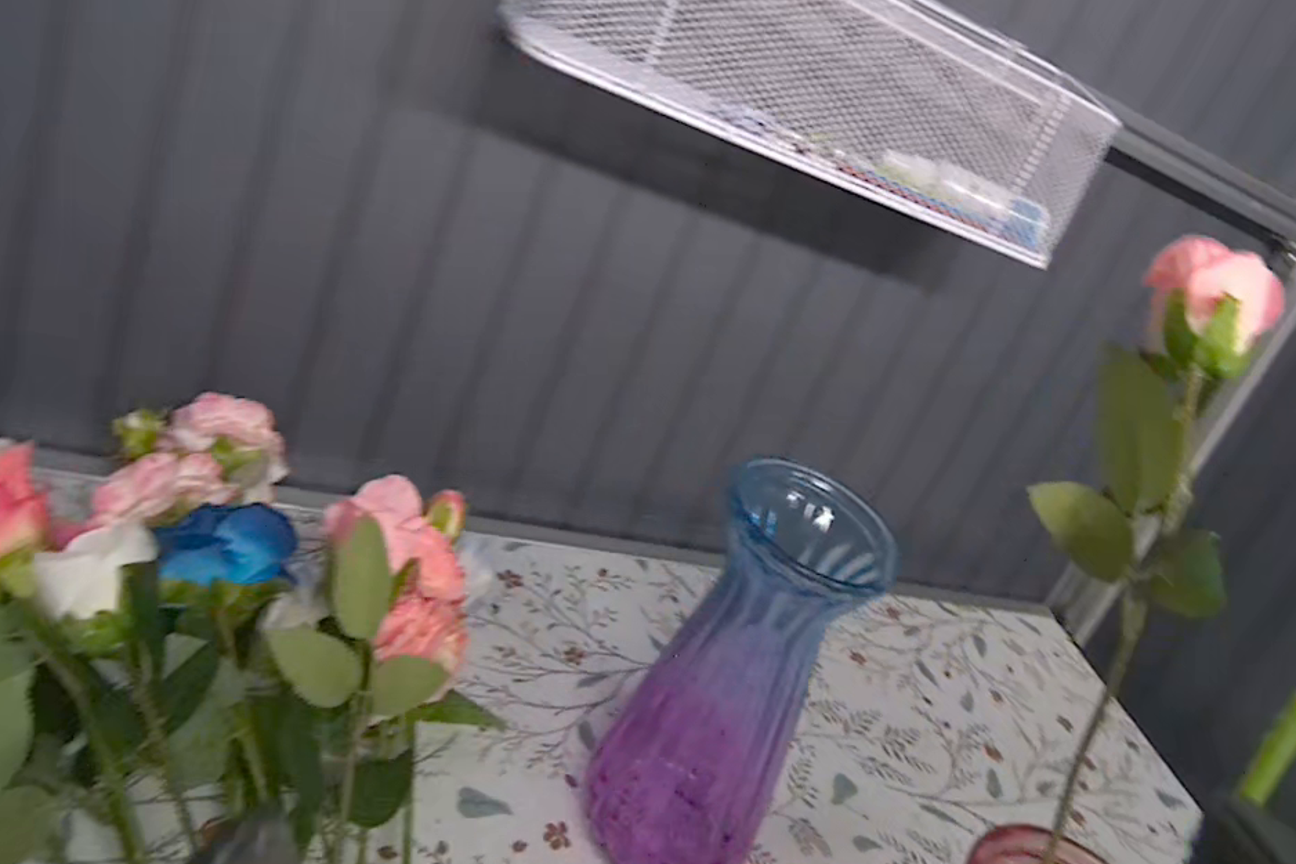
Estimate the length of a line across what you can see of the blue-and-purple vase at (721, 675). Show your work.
Physical size ≈ 8.0 cm
Opposite edges: (663, 645), (800, 717)
Size in pixels = sqrt((800 - 663)^2 + (717 - 645)^2) = 155 px
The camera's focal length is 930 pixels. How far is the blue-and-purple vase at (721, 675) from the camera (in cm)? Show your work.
Depth = focal length * physical size / size in pixels = 930 * 8.0 / 155 = 48.0 cm
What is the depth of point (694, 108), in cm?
52.7
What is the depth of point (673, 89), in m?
0.54
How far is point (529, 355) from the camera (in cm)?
70.8
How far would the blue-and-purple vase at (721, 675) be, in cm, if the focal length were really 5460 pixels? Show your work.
Depth = focal length * physical size / size in pixels = 5460 * 8.0 / 155 = 281.8 cm
